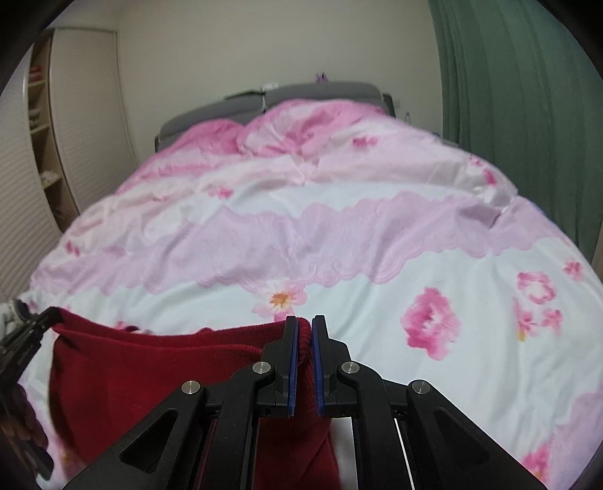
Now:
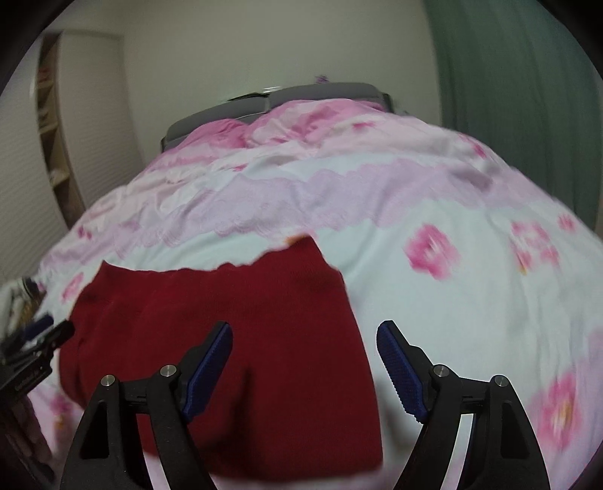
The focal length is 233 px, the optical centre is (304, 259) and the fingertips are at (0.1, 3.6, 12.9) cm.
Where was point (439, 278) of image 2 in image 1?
[435, 356]
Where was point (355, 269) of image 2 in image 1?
[345, 341]
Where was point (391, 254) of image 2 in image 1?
[386, 320]
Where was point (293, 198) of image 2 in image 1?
[281, 241]
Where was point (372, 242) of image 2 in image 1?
[366, 303]
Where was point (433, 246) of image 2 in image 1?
[433, 315]
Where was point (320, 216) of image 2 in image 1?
[311, 266]
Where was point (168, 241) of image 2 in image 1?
[149, 286]
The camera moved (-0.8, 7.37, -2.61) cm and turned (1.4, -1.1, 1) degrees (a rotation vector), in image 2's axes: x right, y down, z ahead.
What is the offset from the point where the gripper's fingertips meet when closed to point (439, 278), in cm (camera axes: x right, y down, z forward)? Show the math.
Match in image 1: (435, 356)
Lens distortion: too large to triangulate
Estimated depth ≈ 20.1 cm
Right of the camera ≈ 13.3 cm
Down from the camera ≈ 1.8 cm
Offset = (right, down, depth) - fingertips = (13.3, 1.8, 20.1) - (0.1, 3.6, 12.9) = (13.2, -1.8, 7.2) cm
Would closing now pinch that exact spot? no
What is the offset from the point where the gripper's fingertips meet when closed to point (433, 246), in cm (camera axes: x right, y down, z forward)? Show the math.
Match in image 1: (433, 315)
Lens distortion: too large to triangulate
Estimated depth ≈ 22.9 cm
Right of the camera ≈ 14.4 cm
Down from the camera ≈ -1.5 cm
Offset = (right, down, depth) - fingertips = (14.4, -1.5, 22.9) - (0.1, 3.6, 12.9) = (14.3, -5.1, 10.0) cm
Would closing now pinch that exact spot? no
